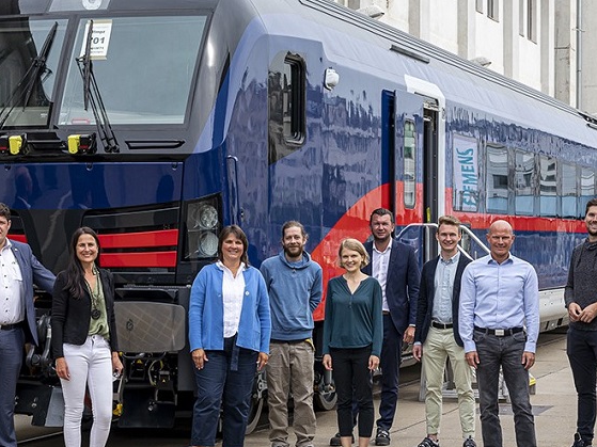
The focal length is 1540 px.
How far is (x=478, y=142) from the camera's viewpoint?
17161 mm

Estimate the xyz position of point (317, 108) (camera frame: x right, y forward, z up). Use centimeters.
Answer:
(15, 1243, 93)

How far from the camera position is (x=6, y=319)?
411 inches

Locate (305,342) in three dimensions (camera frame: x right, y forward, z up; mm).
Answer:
(54, 11204, -869)

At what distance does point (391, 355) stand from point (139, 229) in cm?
254

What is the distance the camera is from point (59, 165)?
36.1 ft

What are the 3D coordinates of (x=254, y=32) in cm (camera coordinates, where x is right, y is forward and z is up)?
(-33, 1147, 142)

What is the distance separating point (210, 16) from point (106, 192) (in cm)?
152

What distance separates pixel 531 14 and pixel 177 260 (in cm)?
3804

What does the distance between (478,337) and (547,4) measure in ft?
128

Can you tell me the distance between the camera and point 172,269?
35.6 ft

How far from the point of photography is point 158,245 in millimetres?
10898

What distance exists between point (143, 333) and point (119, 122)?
5.34 feet

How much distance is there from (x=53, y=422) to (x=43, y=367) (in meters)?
0.40

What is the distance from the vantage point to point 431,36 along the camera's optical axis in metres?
36.1

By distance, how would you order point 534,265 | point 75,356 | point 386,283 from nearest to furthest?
point 75,356 → point 386,283 → point 534,265

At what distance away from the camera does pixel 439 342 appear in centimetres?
1201

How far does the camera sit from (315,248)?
12605 millimetres

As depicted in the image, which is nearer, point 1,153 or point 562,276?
point 1,153

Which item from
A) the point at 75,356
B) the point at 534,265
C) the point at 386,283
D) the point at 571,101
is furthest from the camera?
the point at 571,101

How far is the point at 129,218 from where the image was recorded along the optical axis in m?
10.9

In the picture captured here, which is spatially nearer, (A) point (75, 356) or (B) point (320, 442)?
(A) point (75, 356)

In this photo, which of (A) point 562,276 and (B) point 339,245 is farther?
(A) point 562,276
